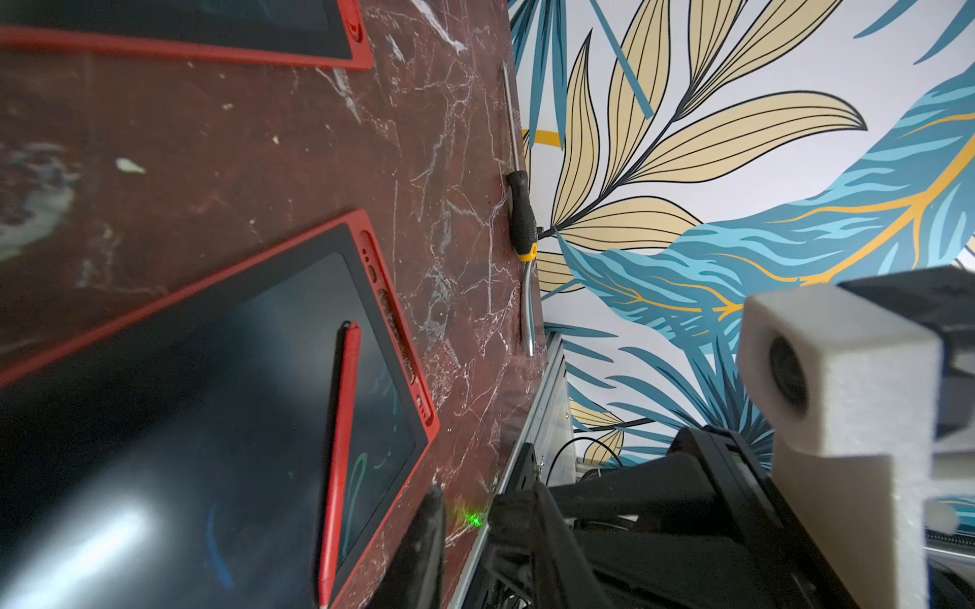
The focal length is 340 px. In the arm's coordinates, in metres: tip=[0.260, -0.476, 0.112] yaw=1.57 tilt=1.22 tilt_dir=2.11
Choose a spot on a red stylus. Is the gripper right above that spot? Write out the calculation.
Red stylus: at (353, 333)
Going straight down, the gripper lands at: (273, 449)
Error right in the picture ≈ 0.037 m
Error up in the picture ≈ 0.040 m
Picture right, in the arm's axes = (cos(yaw), sin(yaw)) = (cos(1.57), sin(1.57)) = (0.001, 1.000)
Picture up, in the arm's axes = (-sin(yaw), cos(yaw)) = (-1.000, 0.001)
Move = error right * picture right + error up * picture up = 0.037 * (0.001, 1.000) + 0.040 * (-1.000, 0.001) = (-0.040, 0.037) m
Target = tip + move = (0.260, -0.476) + (-0.040, 0.037) = (0.220, -0.439) m
Length of the move = sqrt((-0.040)^2 + 0.037^2) = 0.054 m
Lined up (within 0.02 m)? 0.054 >= 0.02, so no
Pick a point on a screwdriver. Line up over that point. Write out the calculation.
Screwdriver: at (523, 229)
Going straight down, the gripper lands at: (273, 449)
Error right in the picture ≈ 0.252 m
Error up in the picture ≈ 0.133 m
Picture right, in the arm's axes = (cos(yaw), sin(yaw)) = (cos(1.57), sin(1.57)) = (0.001, 1.000)
Picture up, in the arm's axes = (-sin(yaw), cos(yaw)) = (-1.000, 0.001)
Move = error right * picture right + error up * picture up = 0.252 * (0.001, 1.000) + 0.133 * (-1.000, 0.001) = (-0.133, 0.252) m
Target = tip + move = (0.260, -0.476) + (-0.133, 0.252) = (0.127, -0.224) m
Length of the move = sqrt((-0.133)^2 + 0.252^2) = 0.285 m
Lined up before the move (within 0.02 m)? 0.285 >= 0.02, so no
